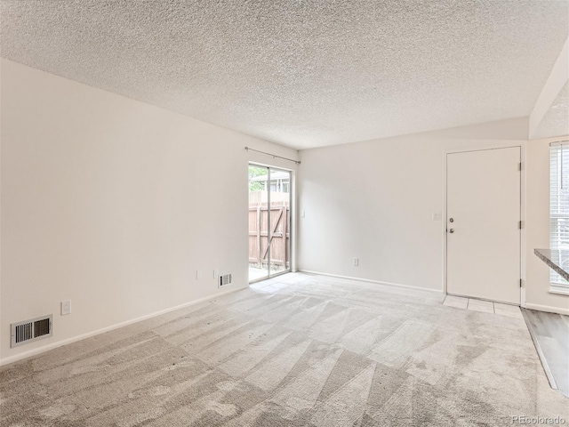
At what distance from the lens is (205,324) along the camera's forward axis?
3199 mm

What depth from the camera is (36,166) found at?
2549 mm

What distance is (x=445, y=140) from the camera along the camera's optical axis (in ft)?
14.4

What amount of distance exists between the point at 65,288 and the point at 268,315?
6.86 feet

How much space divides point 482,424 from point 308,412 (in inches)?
40.0

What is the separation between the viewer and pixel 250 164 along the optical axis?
497 centimetres

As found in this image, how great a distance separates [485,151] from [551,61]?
1807 millimetres

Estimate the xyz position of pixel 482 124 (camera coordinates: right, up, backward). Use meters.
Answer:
(2.82, 1.26, -4.12)

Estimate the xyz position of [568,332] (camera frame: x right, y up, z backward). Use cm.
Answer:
(300, -125, -306)

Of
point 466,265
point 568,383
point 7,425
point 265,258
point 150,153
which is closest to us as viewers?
point 7,425

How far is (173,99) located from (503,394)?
3952 millimetres

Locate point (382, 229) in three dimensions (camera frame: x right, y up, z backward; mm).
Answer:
(1688, -283, -4969)

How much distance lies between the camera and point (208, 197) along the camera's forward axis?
163 inches

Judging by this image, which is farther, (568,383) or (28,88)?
(28,88)

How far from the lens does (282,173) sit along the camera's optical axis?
19.1 feet

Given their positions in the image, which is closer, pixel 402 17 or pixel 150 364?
pixel 402 17

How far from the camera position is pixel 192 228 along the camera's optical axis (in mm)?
3910

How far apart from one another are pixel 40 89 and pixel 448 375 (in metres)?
4.16

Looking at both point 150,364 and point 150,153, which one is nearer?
point 150,364

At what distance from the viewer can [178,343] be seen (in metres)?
2.74

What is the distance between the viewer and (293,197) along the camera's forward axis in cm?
598

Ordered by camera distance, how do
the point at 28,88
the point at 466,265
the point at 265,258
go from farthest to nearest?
the point at 265,258, the point at 466,265, the point at 28,88

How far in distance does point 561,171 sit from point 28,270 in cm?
583
